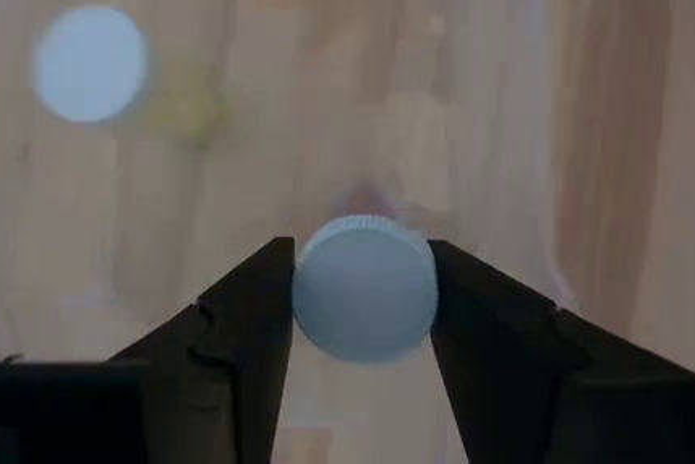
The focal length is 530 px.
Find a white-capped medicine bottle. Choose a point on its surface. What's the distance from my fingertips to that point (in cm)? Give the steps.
Where the fingertips would meet: at (370, 268), depth: about 11.0 cm
White-capped medicine bottle: at (365, 291), depth: about 8.9 cm
Ahead = object depth - fingertip depth = 8.9 - 11.0 = -2.1 cm
Right of the fingertips: about -0.3 cm
Down from the fingertips: about 0.0 cm
Distance = sqrt(ahead^2 + right^2 + down^2) = sqrt((-2.1)^2 + (-0.3)^2 + 0.0^2) = 2.1 cm
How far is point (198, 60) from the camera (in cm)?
17.5
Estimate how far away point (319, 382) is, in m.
0.165
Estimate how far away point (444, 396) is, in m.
0.164
